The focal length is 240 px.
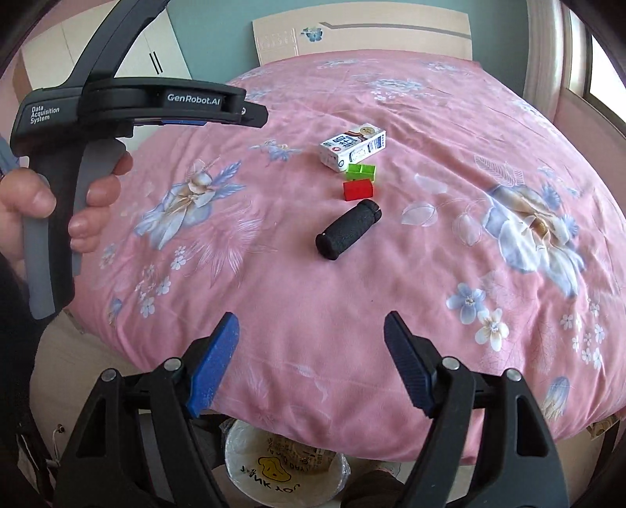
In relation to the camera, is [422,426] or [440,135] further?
[440,135]

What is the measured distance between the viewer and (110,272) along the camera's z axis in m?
0.334

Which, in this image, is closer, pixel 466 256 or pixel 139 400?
pixel 139 400

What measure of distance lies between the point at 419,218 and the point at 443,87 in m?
0.763

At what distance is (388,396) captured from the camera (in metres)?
0.177

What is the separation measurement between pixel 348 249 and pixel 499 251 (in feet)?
0.628

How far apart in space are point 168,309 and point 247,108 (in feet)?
0.836

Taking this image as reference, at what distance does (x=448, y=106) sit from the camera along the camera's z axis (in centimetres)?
50.3

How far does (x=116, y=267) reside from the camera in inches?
13.43

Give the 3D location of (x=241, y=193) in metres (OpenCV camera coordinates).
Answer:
(-0.114, -0.105, 0.381)

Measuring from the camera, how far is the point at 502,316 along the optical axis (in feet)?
0.604

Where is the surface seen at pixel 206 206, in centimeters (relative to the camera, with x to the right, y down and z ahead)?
(-17.7, -8.6, 37.8)

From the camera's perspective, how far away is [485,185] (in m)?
0.297

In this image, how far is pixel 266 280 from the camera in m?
0.264

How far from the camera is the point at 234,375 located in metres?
0.218

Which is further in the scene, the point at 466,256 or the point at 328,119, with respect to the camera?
the point at 328,119

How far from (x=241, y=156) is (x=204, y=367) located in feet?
1.553

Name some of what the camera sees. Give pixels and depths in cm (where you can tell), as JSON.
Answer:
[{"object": "pink floral bedspread", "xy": [391, 305]}, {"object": "red block", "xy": [358, 190], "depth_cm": 32.4}, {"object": "black foam cylinder", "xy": [347, 229], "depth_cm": 25.9}, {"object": "green block", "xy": [362, 171], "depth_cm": 34.7}, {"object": "round lined bin", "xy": [286, 465]}, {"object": "white milk carton", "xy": [353, 147], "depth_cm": 35.4}]
